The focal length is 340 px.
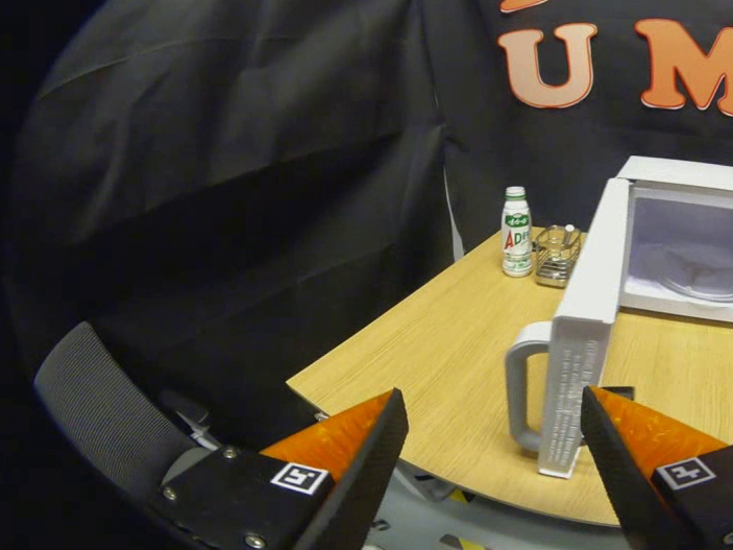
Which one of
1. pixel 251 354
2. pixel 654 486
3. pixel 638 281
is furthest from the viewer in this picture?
pixel 251 354

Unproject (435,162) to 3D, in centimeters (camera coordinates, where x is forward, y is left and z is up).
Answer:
(105.0, -20.8, 42.3)

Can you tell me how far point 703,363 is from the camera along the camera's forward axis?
26.8 cm

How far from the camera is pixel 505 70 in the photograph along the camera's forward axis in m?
0.78

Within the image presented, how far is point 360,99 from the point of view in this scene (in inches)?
31.84

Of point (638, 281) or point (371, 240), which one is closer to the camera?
point (638, 281)

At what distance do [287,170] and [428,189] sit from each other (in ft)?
1.62

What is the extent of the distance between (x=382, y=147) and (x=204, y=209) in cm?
52.2

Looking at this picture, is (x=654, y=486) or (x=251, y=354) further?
(x=251, y=354)

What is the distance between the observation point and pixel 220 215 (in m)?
0.69

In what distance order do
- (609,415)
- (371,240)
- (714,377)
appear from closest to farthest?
(609,415)
(714,377)
(371,240)

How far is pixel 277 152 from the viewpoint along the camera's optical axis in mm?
729

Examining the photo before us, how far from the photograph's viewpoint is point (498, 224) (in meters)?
1.07

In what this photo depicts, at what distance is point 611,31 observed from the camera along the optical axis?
47.6cm

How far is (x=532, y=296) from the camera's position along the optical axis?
0.56m

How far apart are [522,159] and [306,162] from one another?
24.78 inches

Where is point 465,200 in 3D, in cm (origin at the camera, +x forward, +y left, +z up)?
(111.9, -33.4, 29.5)

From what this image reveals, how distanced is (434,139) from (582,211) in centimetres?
54.3

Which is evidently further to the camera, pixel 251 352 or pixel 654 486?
pixel 251 352

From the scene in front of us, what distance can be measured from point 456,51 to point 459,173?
48.4cm

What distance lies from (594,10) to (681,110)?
0.40 m

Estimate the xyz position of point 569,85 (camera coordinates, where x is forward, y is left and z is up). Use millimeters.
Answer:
(657, -493, 595)

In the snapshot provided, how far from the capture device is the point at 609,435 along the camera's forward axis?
0.08 m
